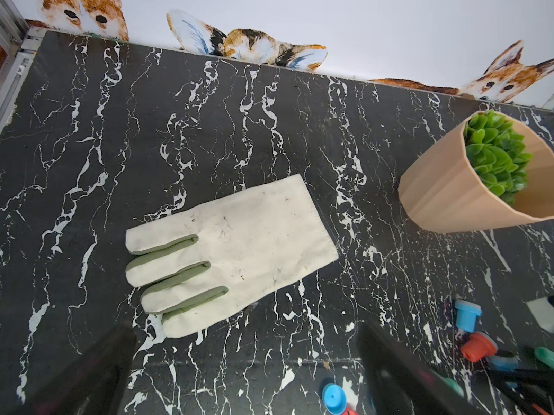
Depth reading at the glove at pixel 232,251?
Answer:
292mm
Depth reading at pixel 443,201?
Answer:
326mm
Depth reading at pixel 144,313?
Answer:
251mm
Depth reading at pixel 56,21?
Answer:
345mm
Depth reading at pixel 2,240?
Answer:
231mm
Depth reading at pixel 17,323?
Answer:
214mm
